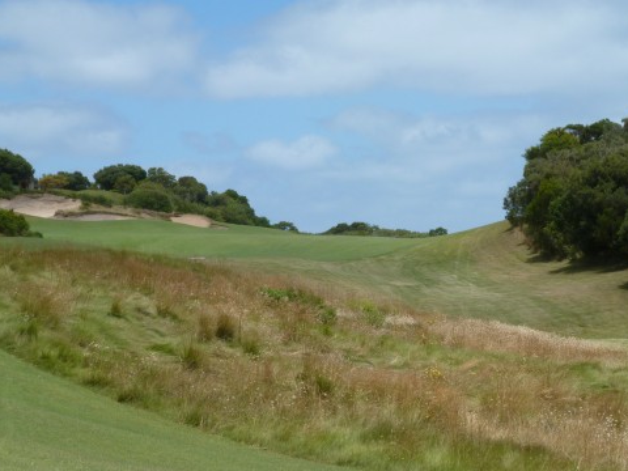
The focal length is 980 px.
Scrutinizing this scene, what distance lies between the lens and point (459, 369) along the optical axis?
21259 millimetres

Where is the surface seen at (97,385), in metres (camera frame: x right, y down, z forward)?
(-3.29, 2.28, 14.79)

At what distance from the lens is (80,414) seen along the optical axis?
1201 cm

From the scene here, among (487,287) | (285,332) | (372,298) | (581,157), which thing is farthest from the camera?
(581,157)

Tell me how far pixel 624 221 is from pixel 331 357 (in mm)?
40591

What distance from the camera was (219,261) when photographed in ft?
138

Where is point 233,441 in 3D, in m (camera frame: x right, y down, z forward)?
(-1.06, 2.70, 12.81)

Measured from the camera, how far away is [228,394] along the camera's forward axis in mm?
14893

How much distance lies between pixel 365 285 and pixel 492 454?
37.9 m

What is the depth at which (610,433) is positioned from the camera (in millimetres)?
13916

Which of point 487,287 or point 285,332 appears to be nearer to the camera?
point 285,332

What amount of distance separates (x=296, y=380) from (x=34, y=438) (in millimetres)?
7503

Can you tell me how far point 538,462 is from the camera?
12.4 meters

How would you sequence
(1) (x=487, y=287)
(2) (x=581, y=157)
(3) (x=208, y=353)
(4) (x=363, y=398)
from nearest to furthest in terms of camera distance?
(4) (x=363, y=398)
(3) (x=208, y=353)
(1) (x=487, y=287)
(2) (x=581, y=157)

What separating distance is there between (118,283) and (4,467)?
15516mm

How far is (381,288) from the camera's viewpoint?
52609 mm

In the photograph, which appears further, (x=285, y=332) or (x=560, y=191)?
(x=560, y=191)

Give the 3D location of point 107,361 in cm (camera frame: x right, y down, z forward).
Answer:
(-342, 209, 1614)

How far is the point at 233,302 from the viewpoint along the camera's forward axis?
78.3ft

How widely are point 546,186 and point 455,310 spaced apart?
23435mm

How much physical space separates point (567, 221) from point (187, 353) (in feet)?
156

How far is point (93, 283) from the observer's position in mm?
22285

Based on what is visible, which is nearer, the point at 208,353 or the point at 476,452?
the point at 476,452
